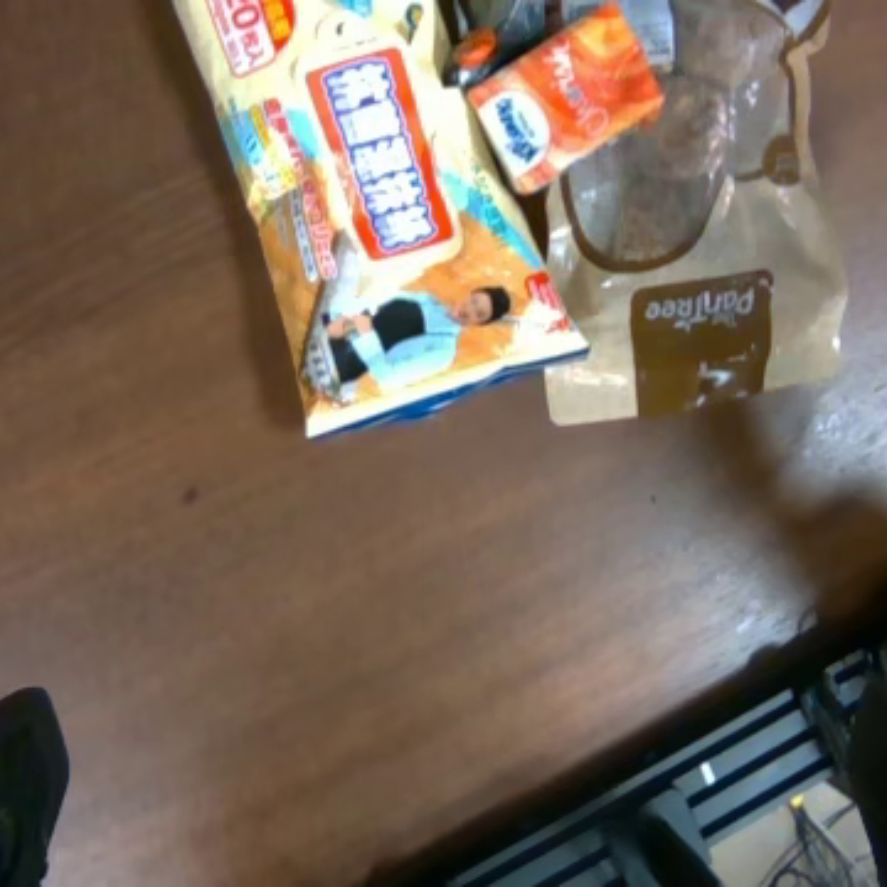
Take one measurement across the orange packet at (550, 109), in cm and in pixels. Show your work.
True size ≈ 7.5 cm
Endpoints: (495, 146), (641, 50)
Apparent size = √((641 − 495)² + (146 − 50)²) = 175 px
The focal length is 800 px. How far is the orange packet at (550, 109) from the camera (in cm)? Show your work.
Depth = focal length × true size / apparent size = 800 × 7.5 / 175 = 34.3 cm
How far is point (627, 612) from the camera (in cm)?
42.9
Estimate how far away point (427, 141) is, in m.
0.348
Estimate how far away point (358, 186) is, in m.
0.351
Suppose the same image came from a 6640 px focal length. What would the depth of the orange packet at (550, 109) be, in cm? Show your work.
Depth = focal length × true size / apparent size = 6640 × 7.5 / 175 = 284.6 cm
